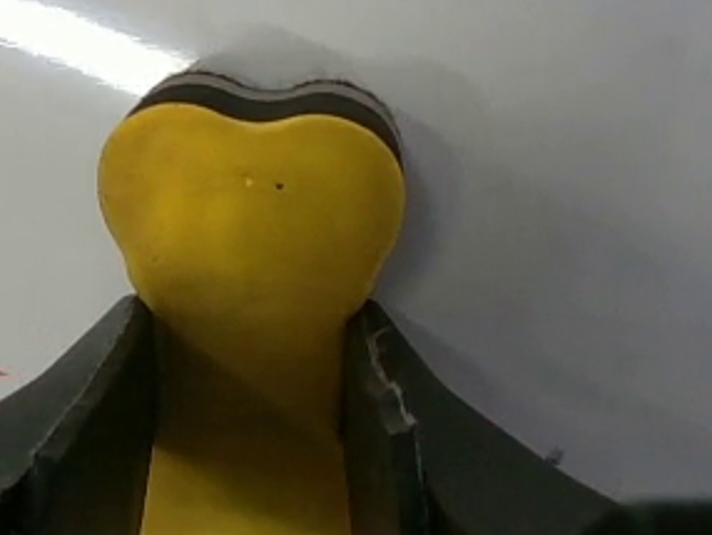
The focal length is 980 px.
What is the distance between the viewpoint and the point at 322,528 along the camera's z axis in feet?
0.508

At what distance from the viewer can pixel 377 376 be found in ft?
0.366

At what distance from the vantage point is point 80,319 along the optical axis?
172 mm

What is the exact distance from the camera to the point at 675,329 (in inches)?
6.43

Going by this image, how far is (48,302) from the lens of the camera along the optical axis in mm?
172

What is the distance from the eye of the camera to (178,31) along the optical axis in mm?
156

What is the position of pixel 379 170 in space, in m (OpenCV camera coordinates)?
(0.003, -0.013, 0.125)

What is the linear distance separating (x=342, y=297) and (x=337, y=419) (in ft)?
0.072

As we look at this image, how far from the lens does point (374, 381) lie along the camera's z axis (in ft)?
0.361

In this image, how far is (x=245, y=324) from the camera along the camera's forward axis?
135 mm

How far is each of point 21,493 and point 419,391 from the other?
0.148ft

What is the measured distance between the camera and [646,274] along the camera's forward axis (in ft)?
0.527

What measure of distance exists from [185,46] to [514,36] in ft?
0.172

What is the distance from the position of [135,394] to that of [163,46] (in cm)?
6.5

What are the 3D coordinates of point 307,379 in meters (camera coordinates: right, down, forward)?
(-0.007, 0.016, 0.140)

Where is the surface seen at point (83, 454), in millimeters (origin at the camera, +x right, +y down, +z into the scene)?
(-26, 17, 91)

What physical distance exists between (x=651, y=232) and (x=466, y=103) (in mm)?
36

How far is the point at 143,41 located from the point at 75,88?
0.047 ft
